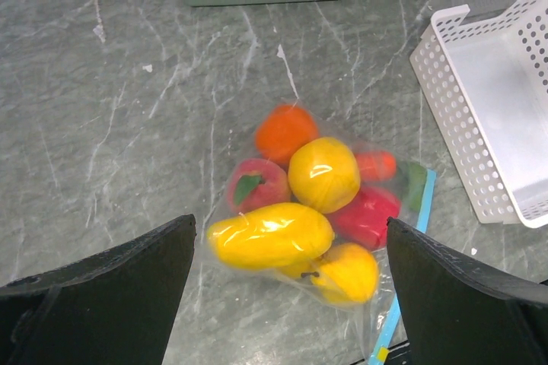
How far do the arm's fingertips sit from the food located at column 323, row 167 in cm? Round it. 18
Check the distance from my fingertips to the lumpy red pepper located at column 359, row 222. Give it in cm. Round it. 22
